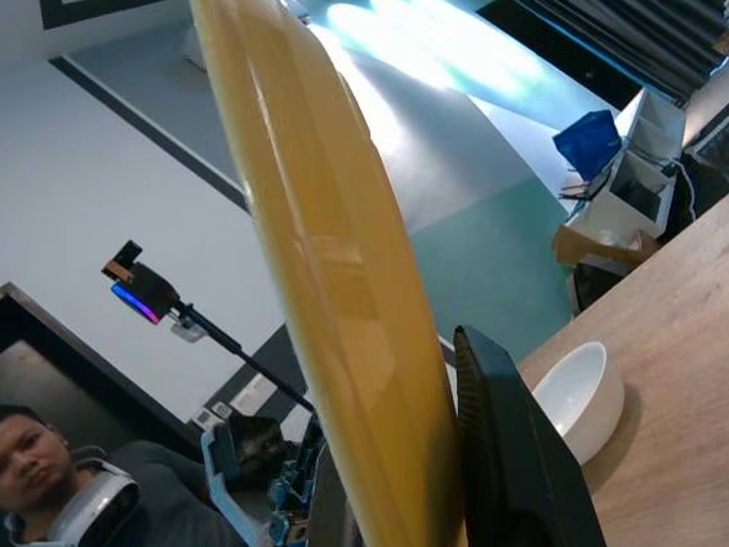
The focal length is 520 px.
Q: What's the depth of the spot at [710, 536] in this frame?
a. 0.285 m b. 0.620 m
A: a
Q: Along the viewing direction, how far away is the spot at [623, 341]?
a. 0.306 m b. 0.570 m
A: b
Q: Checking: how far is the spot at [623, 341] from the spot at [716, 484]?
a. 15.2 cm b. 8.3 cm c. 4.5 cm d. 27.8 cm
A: d
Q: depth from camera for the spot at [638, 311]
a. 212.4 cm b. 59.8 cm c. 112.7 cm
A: b
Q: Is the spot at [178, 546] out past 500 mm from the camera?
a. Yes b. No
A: a
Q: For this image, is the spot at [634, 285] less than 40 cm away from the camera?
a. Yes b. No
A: b
